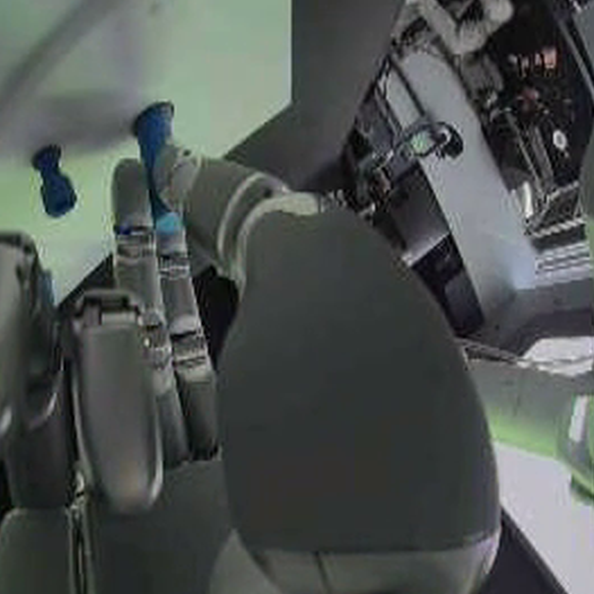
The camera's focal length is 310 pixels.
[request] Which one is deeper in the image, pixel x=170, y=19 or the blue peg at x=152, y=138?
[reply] Between the blue peg at x=152, y=138 and pixel x=170, y=19, the more distant from the lens is the blue peg at x=152, y=138.
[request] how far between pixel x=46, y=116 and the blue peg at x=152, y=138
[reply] A straight line from pixel x=46, y=116 to the blue peg at x=152, y=138 would be 4.5 cm long.
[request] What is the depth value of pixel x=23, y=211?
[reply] Pixel x=23, y=211 appears at a camera distance of 9.9 cm.
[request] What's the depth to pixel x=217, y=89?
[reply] Looking through the camera, pixel x=217, y=89 is about 14.5 cm away.
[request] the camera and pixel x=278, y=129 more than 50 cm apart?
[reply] no
